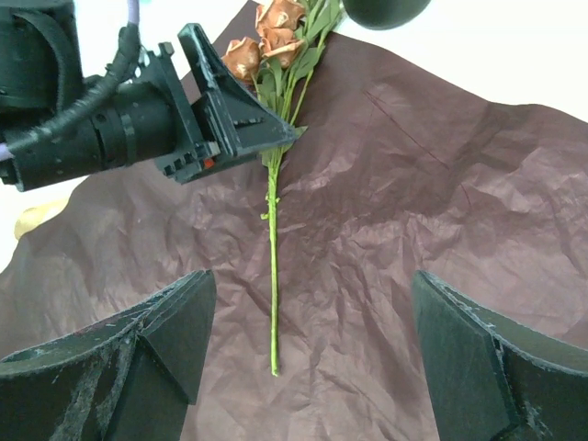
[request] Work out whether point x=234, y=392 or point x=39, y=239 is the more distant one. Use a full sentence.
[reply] Of point x=234, y=392 and point x=39, y=239, the one with the larger depth is point x=39, y=239.
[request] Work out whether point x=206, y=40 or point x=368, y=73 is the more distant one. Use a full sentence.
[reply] Of point x=206, y=40 and point x=368, y=73, the one with the larger depth is point x=368, y=73.
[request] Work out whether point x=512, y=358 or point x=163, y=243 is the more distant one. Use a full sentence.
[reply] Of point x=512, y=358 and point x=163, y=243, the one with the larger depth is point x=163, y=243.
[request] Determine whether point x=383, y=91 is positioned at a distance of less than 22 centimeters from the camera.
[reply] no
